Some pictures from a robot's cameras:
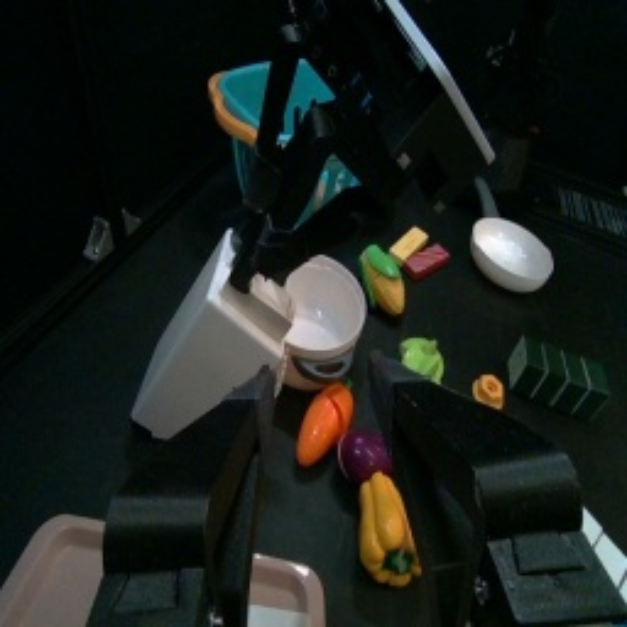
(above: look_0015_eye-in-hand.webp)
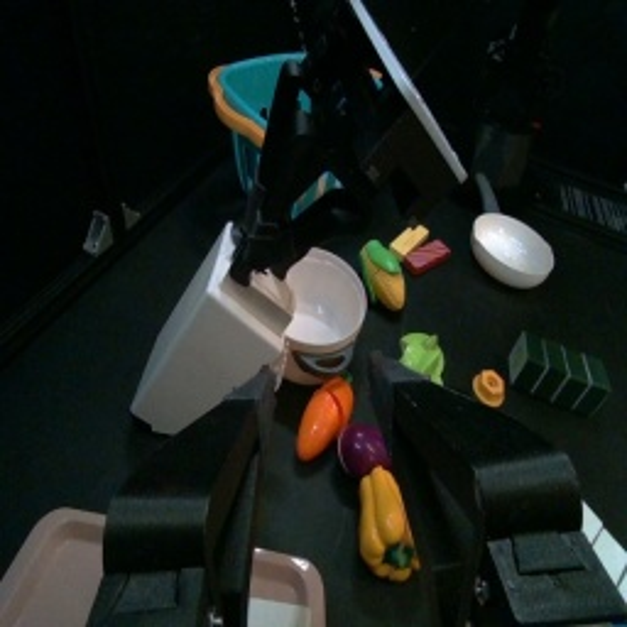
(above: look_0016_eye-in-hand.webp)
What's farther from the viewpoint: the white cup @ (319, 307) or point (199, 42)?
point (199, 42)

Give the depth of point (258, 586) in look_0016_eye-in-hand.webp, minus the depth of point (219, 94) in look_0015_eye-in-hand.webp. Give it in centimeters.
-21.9 centimetres

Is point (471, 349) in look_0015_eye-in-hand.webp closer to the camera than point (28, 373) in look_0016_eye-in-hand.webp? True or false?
false

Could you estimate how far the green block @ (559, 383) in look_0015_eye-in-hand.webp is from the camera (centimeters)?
~38.0 centimetres

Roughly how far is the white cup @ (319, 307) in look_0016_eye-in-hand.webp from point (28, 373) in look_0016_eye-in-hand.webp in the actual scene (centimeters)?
~27.2 centimetres

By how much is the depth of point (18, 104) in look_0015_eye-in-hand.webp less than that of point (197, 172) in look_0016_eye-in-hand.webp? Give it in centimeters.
21.7 centimetres

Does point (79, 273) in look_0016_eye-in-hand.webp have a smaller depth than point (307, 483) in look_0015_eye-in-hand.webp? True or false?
false

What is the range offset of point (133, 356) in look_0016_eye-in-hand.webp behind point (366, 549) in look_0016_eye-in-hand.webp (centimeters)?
~10.0 centimetres

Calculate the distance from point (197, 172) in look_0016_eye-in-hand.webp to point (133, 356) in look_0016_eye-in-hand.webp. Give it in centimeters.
~25.7 centimetres

